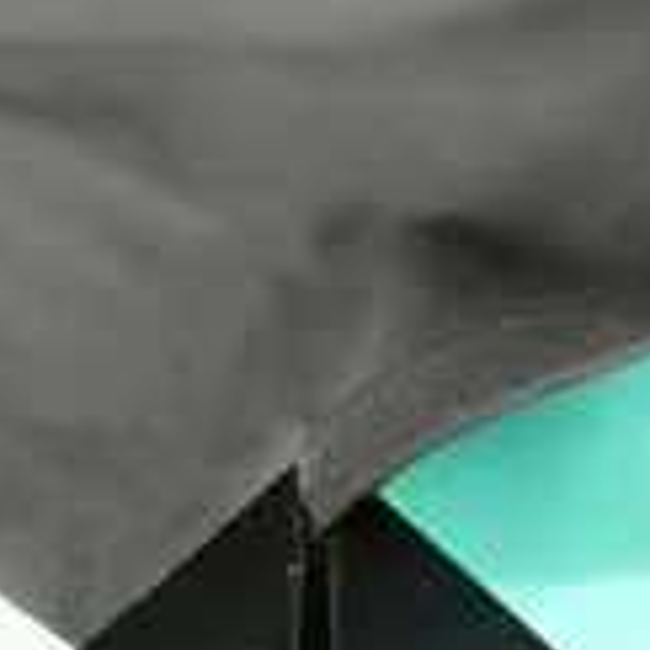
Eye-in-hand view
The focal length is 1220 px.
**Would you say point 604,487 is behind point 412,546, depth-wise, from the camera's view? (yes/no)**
Yes.

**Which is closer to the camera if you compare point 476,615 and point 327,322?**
Point 476,615.

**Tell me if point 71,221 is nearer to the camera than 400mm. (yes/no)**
Yes.

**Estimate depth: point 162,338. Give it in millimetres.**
Roughly 247mm.

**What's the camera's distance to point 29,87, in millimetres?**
Roughly 241mm.

